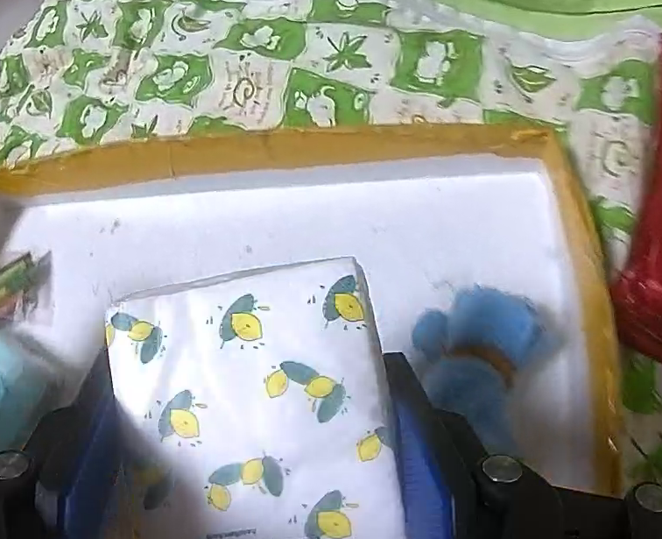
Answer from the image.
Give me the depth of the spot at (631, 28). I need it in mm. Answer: 219
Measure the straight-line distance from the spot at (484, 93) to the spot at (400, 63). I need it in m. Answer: 0.045
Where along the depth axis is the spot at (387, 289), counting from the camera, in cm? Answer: 21.3
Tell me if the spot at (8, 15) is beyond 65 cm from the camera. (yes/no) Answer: Yes
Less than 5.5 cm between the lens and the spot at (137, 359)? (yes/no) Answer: No
